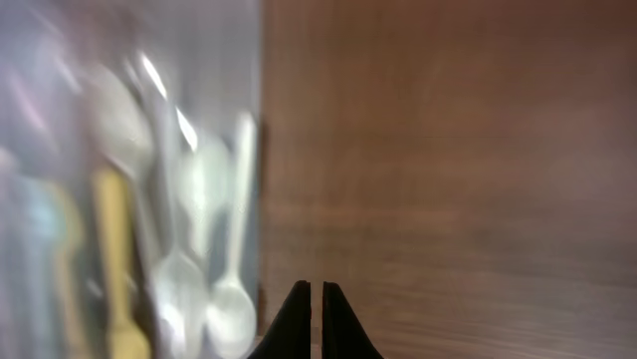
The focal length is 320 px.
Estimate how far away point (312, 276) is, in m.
0.21
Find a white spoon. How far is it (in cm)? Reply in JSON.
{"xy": [231, 313], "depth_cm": 22.1}
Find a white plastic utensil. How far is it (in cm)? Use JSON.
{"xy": [204, 171], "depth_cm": 20.9}
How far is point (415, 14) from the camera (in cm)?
17.3
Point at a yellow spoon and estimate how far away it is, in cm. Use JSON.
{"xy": [115, 233], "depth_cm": 23.2}
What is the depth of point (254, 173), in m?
0.20
